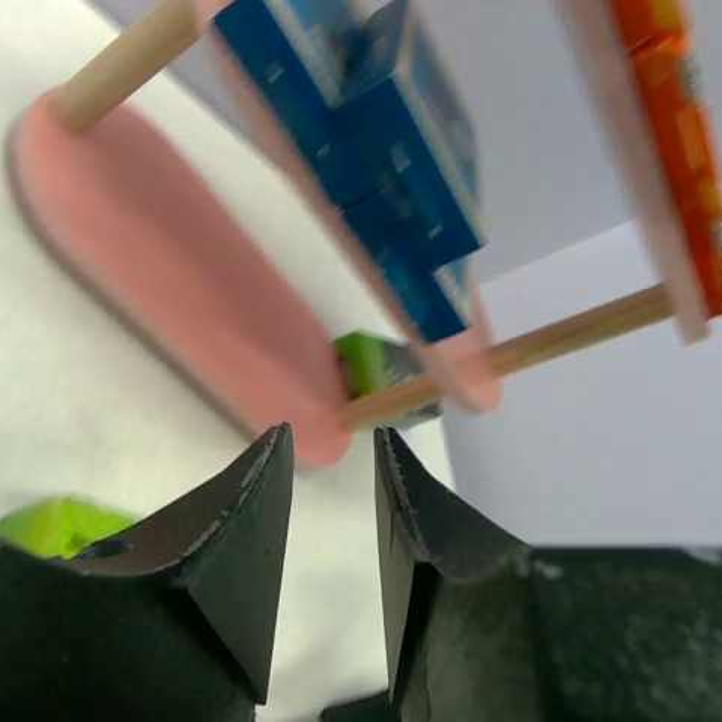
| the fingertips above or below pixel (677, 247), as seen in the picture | Below. |
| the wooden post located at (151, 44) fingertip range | 0.329 metres. |
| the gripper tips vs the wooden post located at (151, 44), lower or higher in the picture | Lower. |
